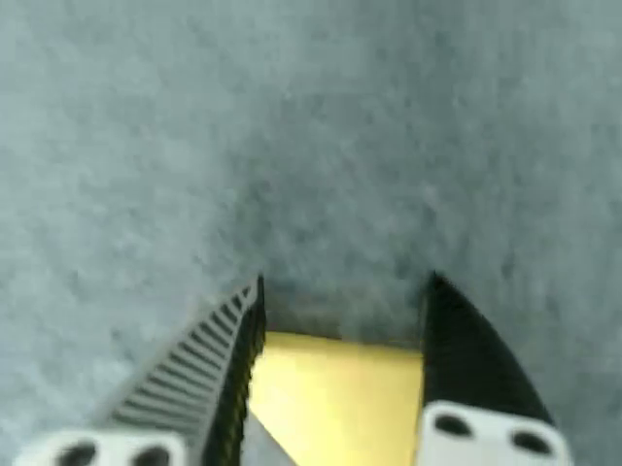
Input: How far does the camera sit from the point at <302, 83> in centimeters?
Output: Approximately 11.8 cm.
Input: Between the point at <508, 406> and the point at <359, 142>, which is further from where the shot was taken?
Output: I'd go with the point at <359, 142>.
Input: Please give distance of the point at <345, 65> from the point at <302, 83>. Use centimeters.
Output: Roughly 1.2 cm in a straight line.
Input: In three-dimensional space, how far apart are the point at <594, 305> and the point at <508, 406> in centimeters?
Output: They're about 6.3 cm apart.
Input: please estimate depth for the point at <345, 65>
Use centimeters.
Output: 11.7 cm or so.
